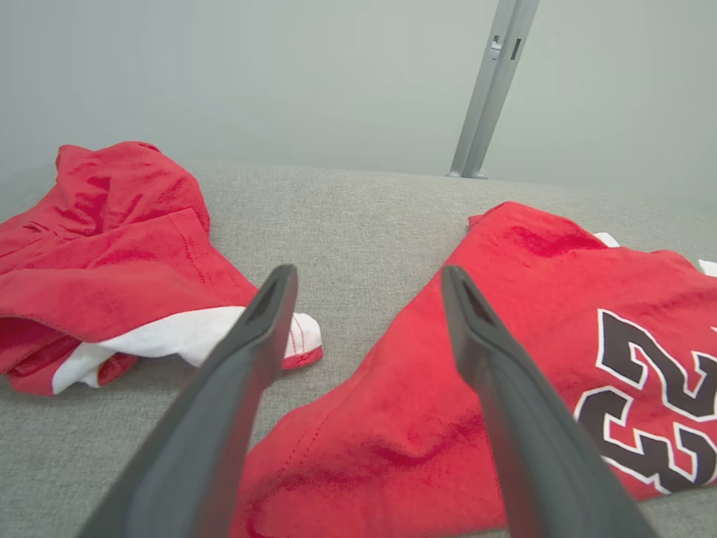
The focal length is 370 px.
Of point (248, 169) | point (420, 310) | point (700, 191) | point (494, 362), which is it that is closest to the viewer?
point (494, 362)

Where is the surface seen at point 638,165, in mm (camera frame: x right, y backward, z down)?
(649, -823, -240)

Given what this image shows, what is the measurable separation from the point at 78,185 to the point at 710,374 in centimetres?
42.6

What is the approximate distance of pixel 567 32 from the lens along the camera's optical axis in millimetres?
628

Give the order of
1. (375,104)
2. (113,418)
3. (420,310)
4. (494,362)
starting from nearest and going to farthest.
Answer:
(494,362) < (113,418) < (420,310) < (375,104)

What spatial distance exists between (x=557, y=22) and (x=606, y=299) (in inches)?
24.53

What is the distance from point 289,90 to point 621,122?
2.256 ft

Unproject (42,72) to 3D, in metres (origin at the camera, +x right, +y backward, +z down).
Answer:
(-0.526, -0.571, -0.327)

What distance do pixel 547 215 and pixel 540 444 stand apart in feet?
0.892

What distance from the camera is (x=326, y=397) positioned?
7.07 inches

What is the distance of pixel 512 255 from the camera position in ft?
0.906

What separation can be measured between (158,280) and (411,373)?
5.47 inches

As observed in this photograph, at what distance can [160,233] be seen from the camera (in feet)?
0.801

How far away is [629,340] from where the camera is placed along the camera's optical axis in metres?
0.210

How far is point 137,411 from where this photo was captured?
0.187m

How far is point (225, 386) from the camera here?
0.224 ft

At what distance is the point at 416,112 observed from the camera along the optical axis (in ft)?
2.252

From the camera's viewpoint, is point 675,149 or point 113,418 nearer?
point 113,418

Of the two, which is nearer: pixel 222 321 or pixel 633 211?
pixel 222 321

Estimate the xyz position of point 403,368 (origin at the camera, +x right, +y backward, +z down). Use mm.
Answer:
(23, -190, 51)

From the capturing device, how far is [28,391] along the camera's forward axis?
0.168 metres

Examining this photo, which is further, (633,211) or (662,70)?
(662,70)

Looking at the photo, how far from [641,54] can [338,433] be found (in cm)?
88.9
